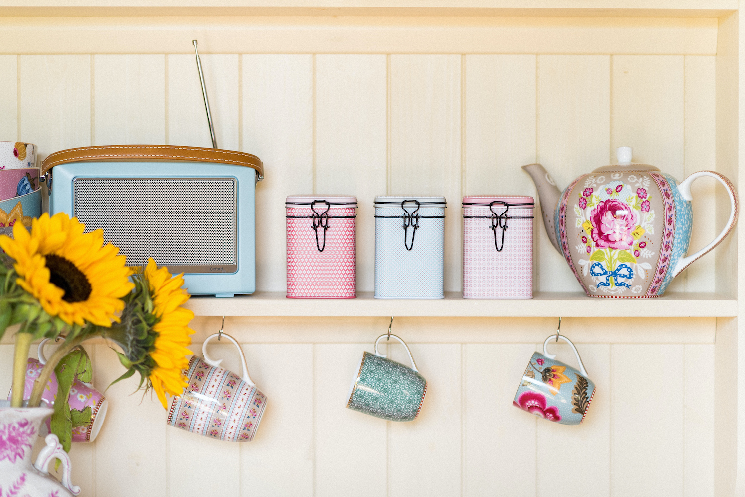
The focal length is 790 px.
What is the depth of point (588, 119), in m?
1.032
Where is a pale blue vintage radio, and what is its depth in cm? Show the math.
Location: (167, 208)
Endpoints: (43, 163), (255, 241)
Apparent span = √((255 - 43)² + (241 - 163)²) = 226 px
True span ≈ 26.5 cm
Distance = focal length · true span / apparent span = 790 · 26.5 / 226 = 92.6 cm
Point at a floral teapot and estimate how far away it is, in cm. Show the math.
Location: (624, 226)
Endpoints: (544, 218), (728, 233)
Apparent span = √((728 - 544)² + (233 - 218)²) = 185 px
True span ≈ 21.8 cm
Distance = focal length · true span / apparent span = 790 · 21.8 / 185 = 93.1 cm
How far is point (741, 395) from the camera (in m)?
0.951
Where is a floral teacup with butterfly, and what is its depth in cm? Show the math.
Location: (555, 388)
Endpoints: (530, 358), (583, 420)
Apparent span = √((583 - 530)² + (420 - 358)²) = 82 px
True span ≈ 10.0 cm
Distance = focal length · true span / apparent span = 790 · 10.0 / 82 = 96.3 cm
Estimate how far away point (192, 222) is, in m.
0.927
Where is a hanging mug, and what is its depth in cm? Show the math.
Location: (218, 400)
Endpoints: (194, 355), (239, 440)
Apparent span = √((239 - 194)² + (440 - 355)²) = 96 px
True span ≈ 11.5 cm
Distance = focal length · true span / apparent span = 790 · 11.5 / 96 = 94.6 cm
